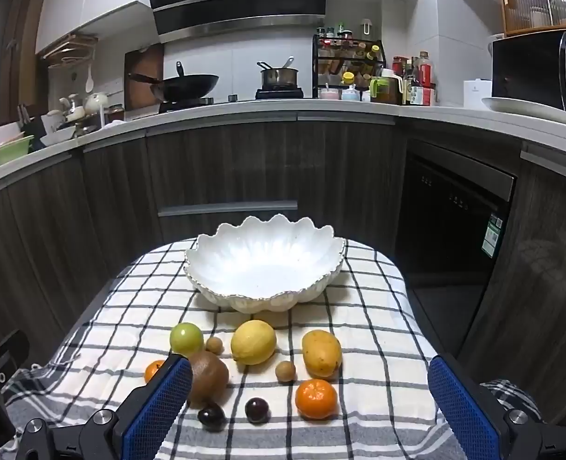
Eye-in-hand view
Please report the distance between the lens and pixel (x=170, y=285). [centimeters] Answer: 52.7 cm
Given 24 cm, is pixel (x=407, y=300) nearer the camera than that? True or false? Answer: false
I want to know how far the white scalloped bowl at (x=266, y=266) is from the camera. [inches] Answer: 22.4 in
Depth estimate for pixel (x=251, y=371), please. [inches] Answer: 13.1 in
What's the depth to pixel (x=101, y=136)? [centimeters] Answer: 98.7 cm
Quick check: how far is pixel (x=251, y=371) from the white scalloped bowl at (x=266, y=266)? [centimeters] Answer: 25.8 cm
